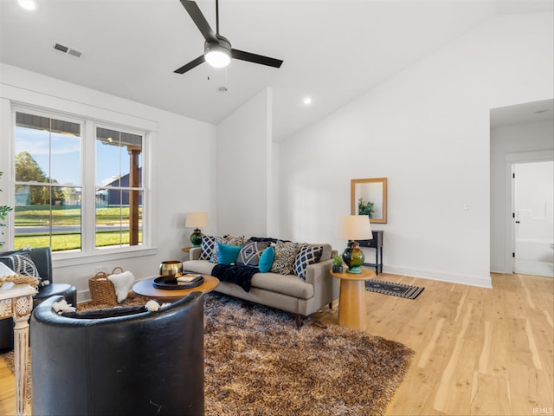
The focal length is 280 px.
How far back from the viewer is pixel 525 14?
13.3 feet

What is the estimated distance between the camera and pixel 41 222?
3547mm

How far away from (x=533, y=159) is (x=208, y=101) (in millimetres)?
5783

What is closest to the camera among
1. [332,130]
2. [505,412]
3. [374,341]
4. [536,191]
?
[505,412]

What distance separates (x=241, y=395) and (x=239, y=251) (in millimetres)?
2117

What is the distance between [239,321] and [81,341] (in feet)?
7.61

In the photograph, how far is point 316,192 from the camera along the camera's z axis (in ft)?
20.5

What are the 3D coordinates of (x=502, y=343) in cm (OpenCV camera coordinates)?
(210, 126, 259)

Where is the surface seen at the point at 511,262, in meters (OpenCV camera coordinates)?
(4.36, 1.01, 5.18)

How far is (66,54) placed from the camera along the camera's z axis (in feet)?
10.4

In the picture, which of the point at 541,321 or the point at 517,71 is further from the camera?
the point at 517,71

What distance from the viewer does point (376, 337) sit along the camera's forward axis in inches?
104

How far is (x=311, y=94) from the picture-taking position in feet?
16.6

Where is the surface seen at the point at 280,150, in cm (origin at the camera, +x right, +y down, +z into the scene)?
(10, -143, 690)

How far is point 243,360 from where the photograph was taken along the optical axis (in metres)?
2.24

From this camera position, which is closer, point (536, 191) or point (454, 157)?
point (454, 157)

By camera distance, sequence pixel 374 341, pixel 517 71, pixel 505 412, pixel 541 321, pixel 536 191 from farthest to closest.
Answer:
pixel 536 191 → pixel 517 71 → pixel 541 321 → pixel 374 341 → pixel 505 412

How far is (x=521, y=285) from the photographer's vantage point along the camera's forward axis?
4.45m

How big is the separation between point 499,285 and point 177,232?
539 cm

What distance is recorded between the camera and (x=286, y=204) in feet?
22.4

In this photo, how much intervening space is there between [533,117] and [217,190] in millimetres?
5643

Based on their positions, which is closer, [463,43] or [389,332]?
[389,332]

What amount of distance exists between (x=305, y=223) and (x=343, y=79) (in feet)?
10.1
